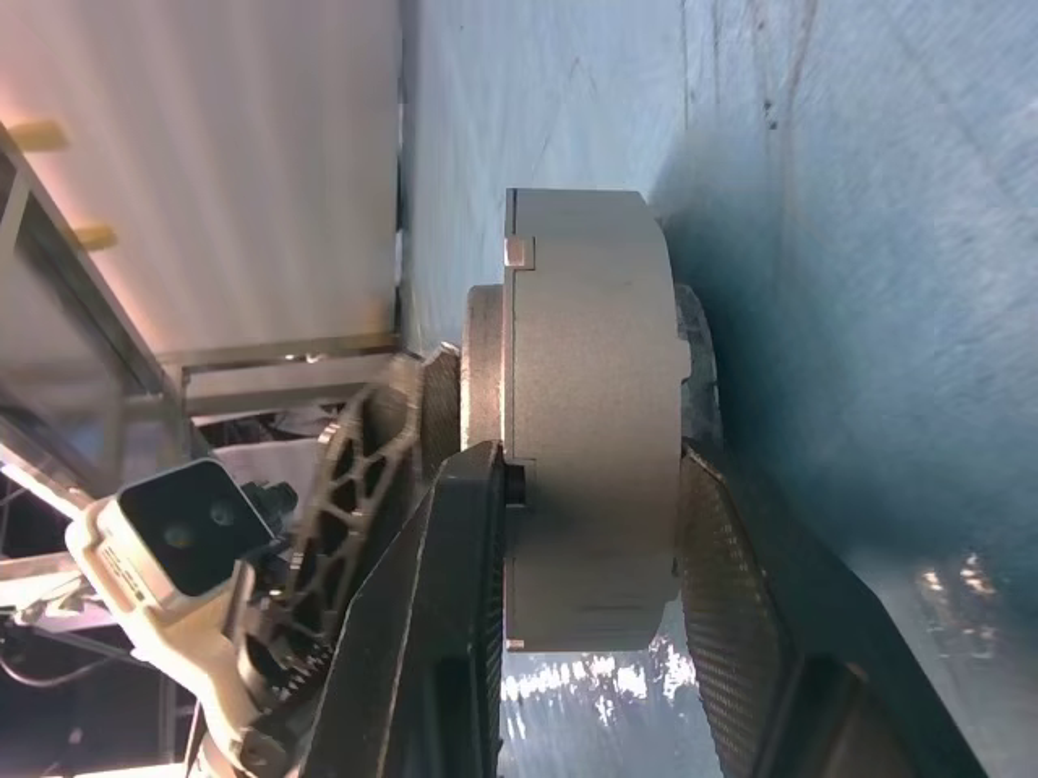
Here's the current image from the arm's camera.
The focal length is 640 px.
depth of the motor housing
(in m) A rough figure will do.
0.09
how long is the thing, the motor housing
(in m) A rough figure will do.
0.08
